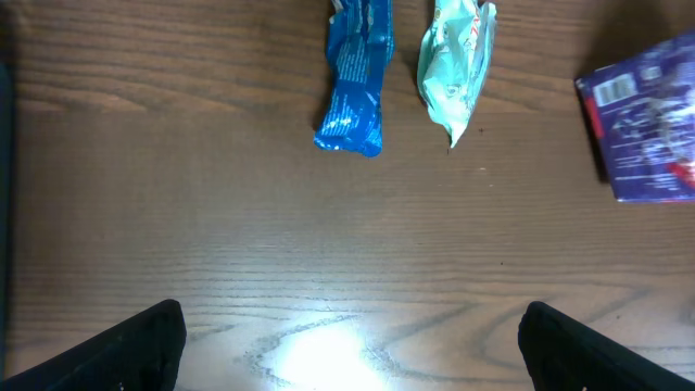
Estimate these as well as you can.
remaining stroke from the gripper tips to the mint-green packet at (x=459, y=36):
23.9 cm
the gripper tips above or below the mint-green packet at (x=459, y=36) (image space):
below
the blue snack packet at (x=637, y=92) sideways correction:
right 24.0 cm
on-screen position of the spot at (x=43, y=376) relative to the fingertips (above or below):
below
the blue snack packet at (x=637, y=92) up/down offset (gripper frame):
up 2.2 cm
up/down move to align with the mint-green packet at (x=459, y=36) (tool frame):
up 6.3 cm
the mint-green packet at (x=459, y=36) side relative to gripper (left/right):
right
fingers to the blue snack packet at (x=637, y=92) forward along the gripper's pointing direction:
22.9 cm
